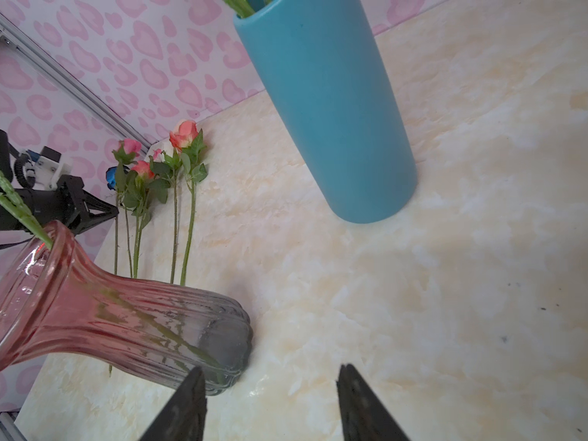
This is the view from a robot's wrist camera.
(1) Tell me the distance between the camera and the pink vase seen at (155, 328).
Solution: Around 8.9 in.
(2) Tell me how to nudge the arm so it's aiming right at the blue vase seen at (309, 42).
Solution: 1.0 in right and 4.4 in up, roughly.
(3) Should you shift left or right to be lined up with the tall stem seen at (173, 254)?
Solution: My answer: left.
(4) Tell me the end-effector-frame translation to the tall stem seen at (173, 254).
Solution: The gripper should go 6.8 in left, 6.3 in down and 13.6 in forward.
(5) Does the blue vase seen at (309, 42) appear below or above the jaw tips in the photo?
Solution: In the photo, the blue vase seen at (309, 42) is above the jaw tips.
